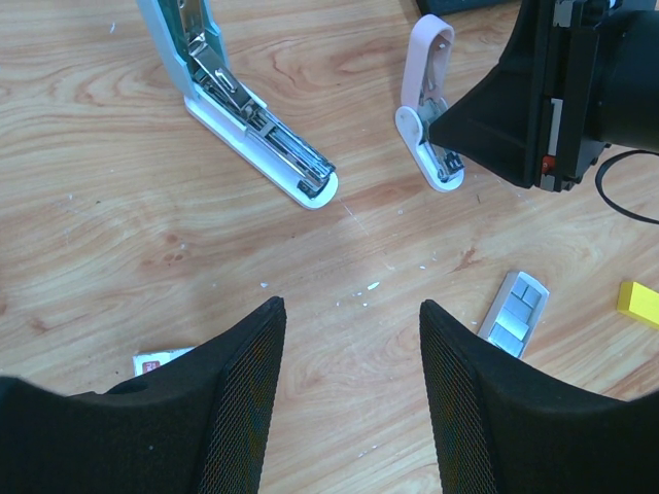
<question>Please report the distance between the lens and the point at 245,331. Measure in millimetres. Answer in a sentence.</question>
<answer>The depth at the point at 245,331 is 110 millimetres.</answer>
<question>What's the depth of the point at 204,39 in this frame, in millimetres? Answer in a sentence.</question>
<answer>The point at 204,39 is at a depth of 227 millimetres.</answer>
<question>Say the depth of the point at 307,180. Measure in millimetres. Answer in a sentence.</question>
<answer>The range from the camera to the point at 307,180 is 263 millimetres.</answer>
